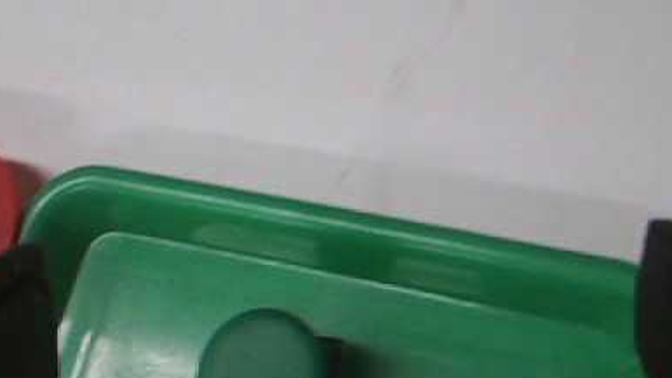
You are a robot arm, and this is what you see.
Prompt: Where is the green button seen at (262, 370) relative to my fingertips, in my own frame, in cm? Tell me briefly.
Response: Should be 2.5 centimeters to the left, 9.7 centimeters down and 10.1 centimeters forward.

